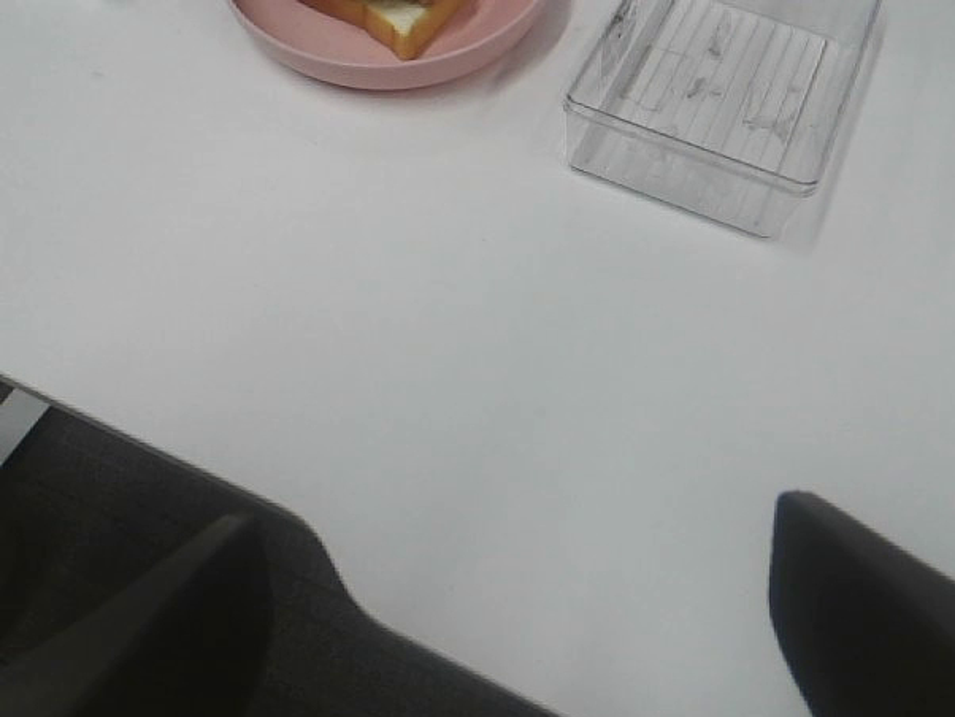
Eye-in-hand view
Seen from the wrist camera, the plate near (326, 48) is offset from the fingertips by 10 cm left.
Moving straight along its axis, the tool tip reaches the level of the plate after 41 cm.
